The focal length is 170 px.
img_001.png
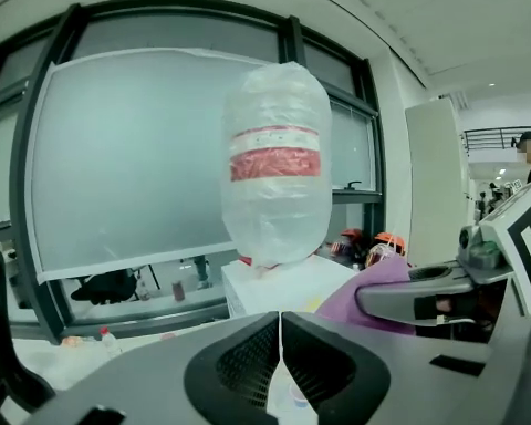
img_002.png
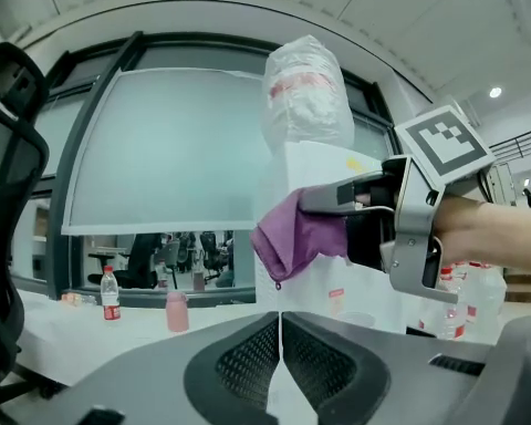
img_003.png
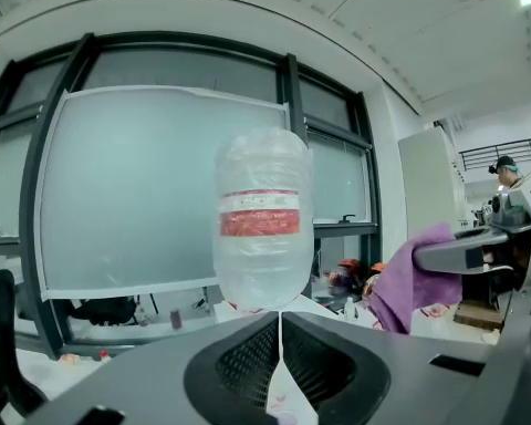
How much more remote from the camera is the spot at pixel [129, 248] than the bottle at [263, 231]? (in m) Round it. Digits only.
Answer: 0.39
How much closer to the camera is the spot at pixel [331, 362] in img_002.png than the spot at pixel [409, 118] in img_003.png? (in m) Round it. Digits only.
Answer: 1.47
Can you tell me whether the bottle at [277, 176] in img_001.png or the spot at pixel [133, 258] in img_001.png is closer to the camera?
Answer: bottle at [277, 176] in img_001.png
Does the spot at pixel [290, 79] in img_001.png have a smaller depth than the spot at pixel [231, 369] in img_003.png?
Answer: no
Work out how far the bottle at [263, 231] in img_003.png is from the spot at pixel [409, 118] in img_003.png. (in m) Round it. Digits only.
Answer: 2.44
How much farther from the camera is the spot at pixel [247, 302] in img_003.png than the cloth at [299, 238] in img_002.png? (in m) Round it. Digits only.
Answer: 0.14
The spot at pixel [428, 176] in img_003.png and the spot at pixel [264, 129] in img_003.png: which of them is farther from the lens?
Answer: spot at pixel [428, 176] in img_003.png
